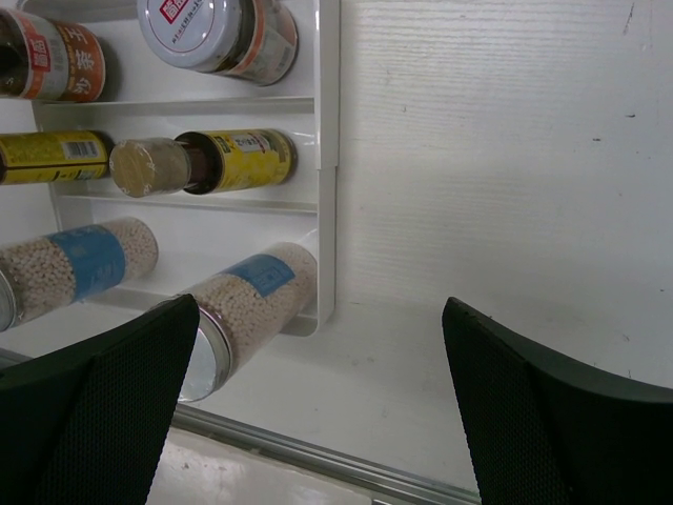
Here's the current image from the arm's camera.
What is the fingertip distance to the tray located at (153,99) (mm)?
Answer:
I'd put it at 303 millimetres.
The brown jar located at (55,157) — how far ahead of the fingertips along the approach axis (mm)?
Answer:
Roughly 187 millimetres.
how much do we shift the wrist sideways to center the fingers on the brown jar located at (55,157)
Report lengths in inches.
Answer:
From here, 8.7 inches left.
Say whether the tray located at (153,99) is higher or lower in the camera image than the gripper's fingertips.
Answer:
In the camera image, the tray located at (153,99) appears higher than the gripper's fingertips.
